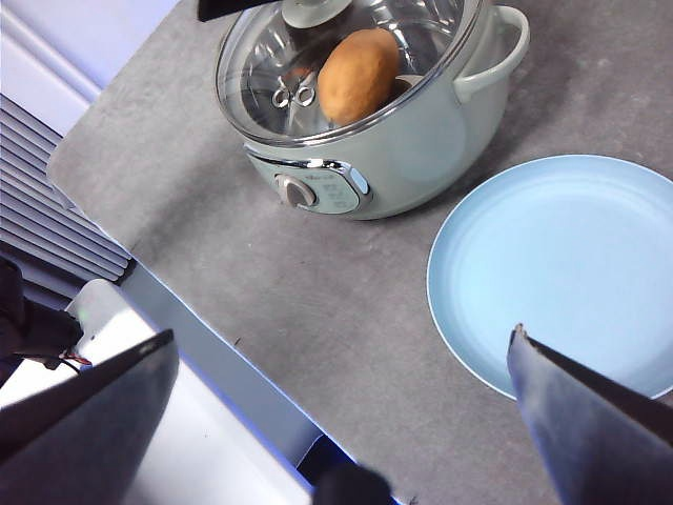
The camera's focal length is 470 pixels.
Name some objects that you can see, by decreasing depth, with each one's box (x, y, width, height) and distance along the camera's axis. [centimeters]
1. glass pot lid: [216, 0, 266, 146]; 46.3 cm
2. light blue plate: [427, 156, 246, 242]; 36.8 cm

